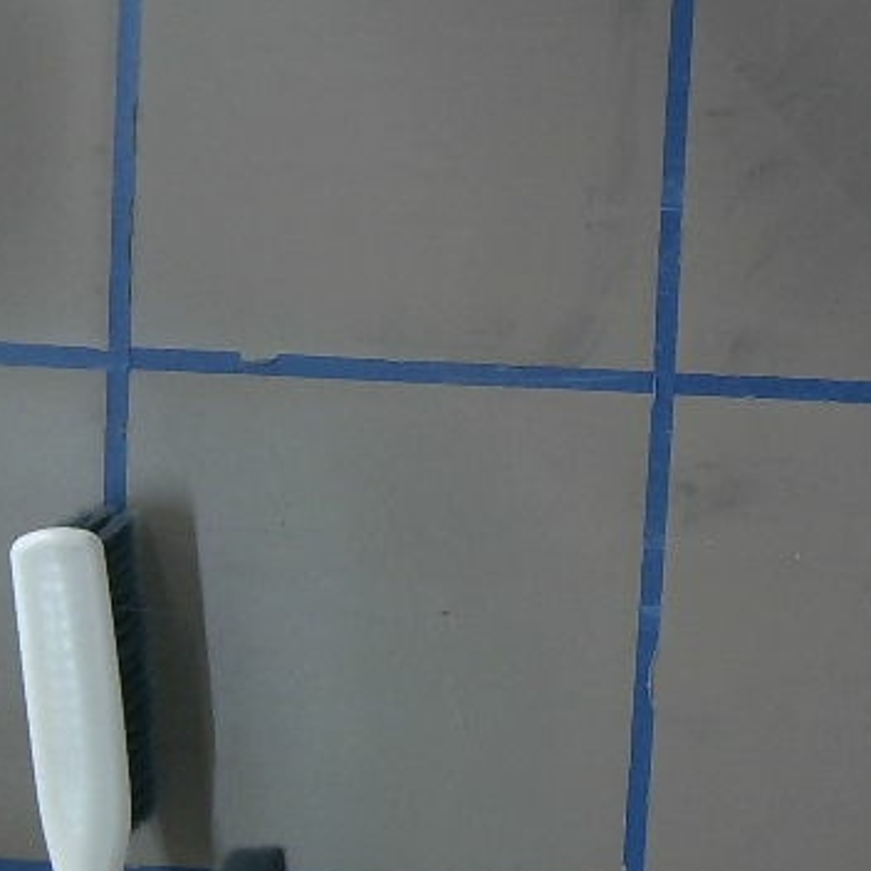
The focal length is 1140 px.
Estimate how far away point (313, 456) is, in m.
0.515
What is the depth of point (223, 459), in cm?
51.5
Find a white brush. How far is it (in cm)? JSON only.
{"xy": [60, 562], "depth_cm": 46.1}
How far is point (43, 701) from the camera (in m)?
0.465
